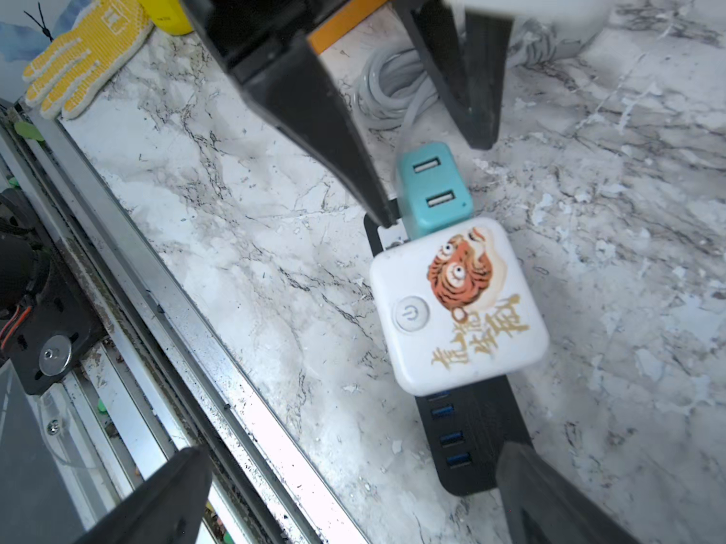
[request] Compute the distance along the gripper's forward axis from the finger tips to the teal plug. (in m)
[reply] 0.078 meters.
[request] What left-right and up-down translation of the end effector aligns it with the teal plug, leaving depth alone (m)?
[reply] 0.039 meters right; 0.054 meters up.
